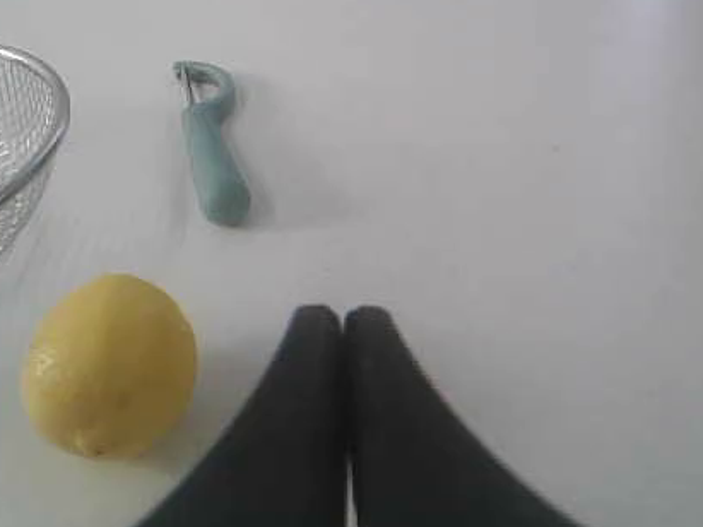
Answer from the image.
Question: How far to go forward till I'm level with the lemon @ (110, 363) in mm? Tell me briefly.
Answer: 133mm ahead.

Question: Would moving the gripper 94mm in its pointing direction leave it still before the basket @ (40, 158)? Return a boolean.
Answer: true

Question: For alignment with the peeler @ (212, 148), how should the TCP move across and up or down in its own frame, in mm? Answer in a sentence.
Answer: The in-plane displacement from the gripper axis to the peeler @ (212, 148) amounts to 59mm to the left and 82mm down.

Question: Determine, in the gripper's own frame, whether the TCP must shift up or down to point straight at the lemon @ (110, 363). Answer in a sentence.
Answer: In the gripper's frame, pointing straight at the lemon @ (110, 363) requires the gripper to move down.

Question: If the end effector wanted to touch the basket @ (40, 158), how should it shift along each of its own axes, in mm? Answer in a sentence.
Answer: The gripper should go 118mm to the left, 54mm down and 225mm forward.

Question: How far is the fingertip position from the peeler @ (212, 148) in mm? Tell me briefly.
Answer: 328mm.

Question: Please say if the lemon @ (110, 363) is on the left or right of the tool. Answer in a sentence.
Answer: The answer is left.

